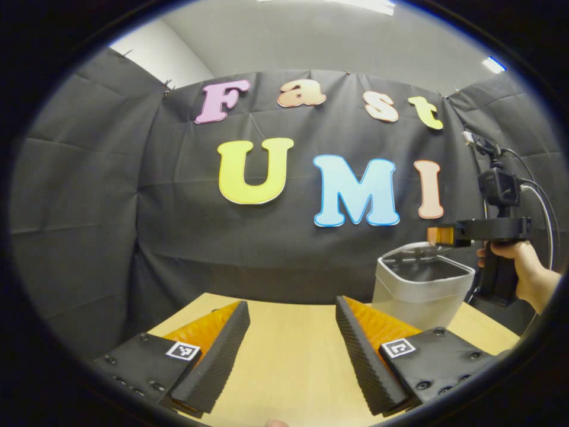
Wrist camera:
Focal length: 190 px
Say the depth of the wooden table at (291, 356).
About 0.384m
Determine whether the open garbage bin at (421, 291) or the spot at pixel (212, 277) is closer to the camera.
The open garbage bin at (421, 291)
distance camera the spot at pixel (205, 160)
About 0.813m
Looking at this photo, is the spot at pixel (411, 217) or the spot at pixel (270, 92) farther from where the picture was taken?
The spot at pixel (270, 92)
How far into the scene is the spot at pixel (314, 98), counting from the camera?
About 0.796m
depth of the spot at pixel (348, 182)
About 0.734m
